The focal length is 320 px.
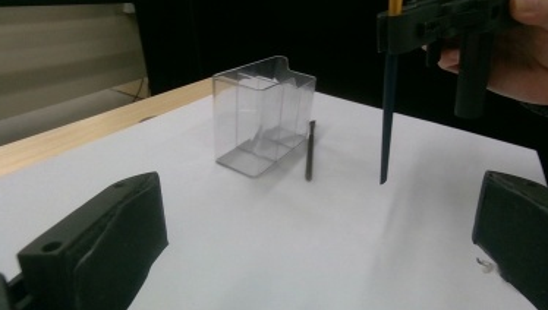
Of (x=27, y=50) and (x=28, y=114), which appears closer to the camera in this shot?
(x=27, y=50)

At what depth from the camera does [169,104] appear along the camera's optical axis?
54.5 centimetres

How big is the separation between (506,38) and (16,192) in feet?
1.49

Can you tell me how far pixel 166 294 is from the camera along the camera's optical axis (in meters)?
0.22

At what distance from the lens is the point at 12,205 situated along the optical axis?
285 mm

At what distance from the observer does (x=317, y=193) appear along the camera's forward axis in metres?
0.33

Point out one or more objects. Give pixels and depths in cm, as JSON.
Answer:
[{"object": "box", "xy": [263, 114], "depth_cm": 31.1}]

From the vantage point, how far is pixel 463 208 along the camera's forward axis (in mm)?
329

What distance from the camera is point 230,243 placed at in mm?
266

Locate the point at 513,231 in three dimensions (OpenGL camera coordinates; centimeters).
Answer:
(5.8, -1.8, -7.3)

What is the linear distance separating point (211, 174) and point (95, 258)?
0.951ft

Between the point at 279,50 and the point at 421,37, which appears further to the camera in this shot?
the point at 279,50

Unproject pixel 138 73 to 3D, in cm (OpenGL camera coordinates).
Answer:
(-74.3, 44.6, -178.5)

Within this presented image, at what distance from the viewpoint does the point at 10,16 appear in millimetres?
1220

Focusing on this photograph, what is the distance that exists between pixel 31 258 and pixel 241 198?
26.6cm

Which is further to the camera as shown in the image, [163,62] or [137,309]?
[163,62]

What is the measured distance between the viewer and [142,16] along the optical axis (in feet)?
4.02

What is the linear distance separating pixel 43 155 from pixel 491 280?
19.08 inches
